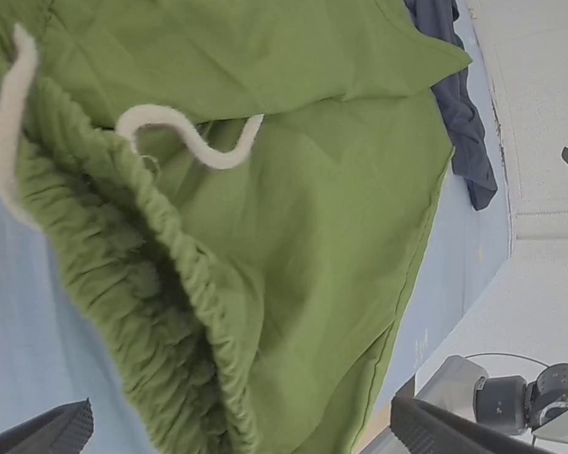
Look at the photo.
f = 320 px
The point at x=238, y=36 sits 13.0 centimeters from the camera.
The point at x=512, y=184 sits 88.4 centimeters from the camera.
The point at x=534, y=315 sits 83.1 centimeters from the camera.
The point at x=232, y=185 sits 15.1 centimeters from the camera.
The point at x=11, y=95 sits 6.0 centimeters from the camera.
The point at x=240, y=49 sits 13.2 centimeters from the camera.
